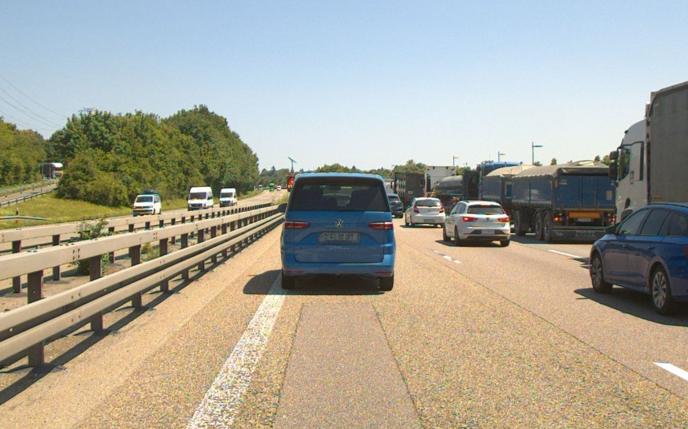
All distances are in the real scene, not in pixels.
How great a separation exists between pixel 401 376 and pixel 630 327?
408 cm

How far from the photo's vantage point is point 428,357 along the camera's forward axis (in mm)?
8330

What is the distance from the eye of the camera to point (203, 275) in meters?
16.7

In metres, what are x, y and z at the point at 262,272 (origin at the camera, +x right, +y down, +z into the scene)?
(-1.65, 1.11, 17.33)

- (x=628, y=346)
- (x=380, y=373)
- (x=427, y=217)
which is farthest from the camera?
(x=427, y=217)

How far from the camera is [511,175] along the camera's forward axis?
39043 mm

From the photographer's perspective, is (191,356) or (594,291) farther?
(594,291)

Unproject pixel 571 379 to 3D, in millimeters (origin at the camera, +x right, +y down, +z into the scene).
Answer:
(1942, 1345, 7379)

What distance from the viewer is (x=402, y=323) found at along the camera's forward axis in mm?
10590

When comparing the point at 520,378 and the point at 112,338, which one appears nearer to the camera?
the point at 520,378

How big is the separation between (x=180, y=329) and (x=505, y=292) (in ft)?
20.2

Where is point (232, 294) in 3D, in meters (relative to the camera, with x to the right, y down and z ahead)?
(-1.73, 1.18, 13.30)

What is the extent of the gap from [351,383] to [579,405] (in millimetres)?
1842

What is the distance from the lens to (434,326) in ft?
33.6

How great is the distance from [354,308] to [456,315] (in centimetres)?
143

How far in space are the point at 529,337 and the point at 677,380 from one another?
232 centimetres

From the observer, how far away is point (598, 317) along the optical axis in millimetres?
11090

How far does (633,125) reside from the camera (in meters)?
22.3

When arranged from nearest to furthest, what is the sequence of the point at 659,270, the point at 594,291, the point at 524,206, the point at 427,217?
the point at 659,270 < the point at 594,291 < the point at 524,206 < the point at 427,217

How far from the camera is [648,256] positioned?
1219 cm

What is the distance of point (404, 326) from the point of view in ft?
33.5

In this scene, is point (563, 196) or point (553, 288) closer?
point (553, 288)

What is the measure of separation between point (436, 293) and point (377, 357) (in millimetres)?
5649
